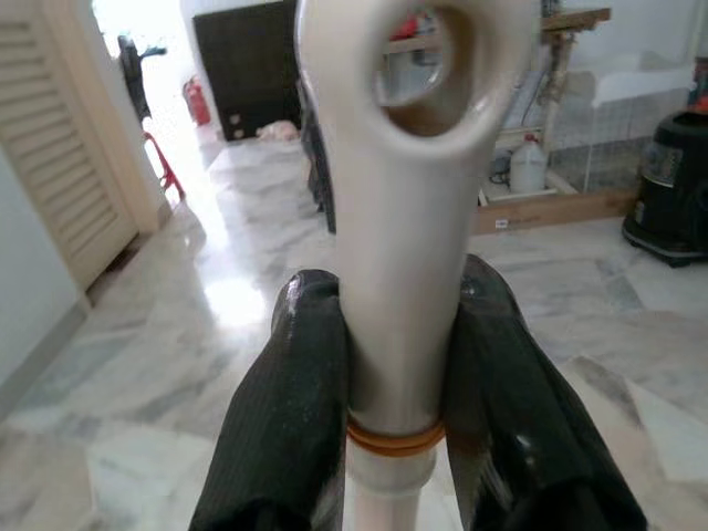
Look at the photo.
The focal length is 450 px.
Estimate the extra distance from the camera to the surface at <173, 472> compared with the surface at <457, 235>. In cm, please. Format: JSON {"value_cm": 90.7}
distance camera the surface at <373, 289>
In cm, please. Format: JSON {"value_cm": 7.0}
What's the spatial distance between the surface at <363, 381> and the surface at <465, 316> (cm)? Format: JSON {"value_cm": 2.1}
